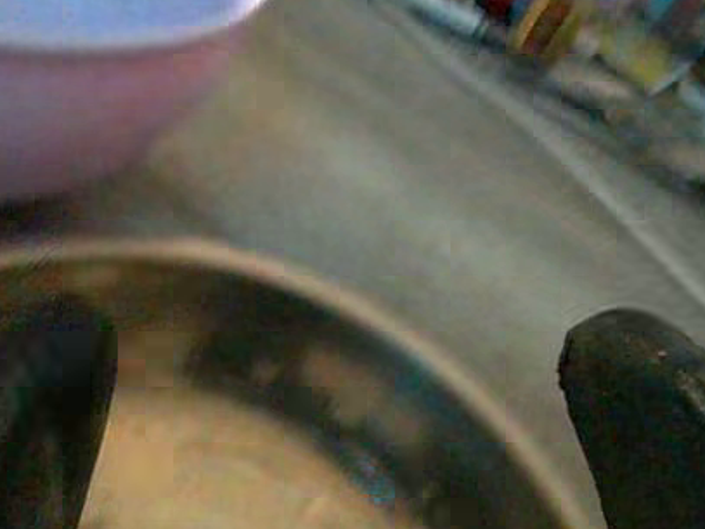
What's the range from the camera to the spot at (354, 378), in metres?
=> 0.141 metres
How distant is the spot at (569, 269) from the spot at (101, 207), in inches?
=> 5.9 inches
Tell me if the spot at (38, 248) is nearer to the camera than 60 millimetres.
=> No
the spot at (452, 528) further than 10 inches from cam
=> No
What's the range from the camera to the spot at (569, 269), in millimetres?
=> 236 millimetres
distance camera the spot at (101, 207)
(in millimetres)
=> 161 millimetres
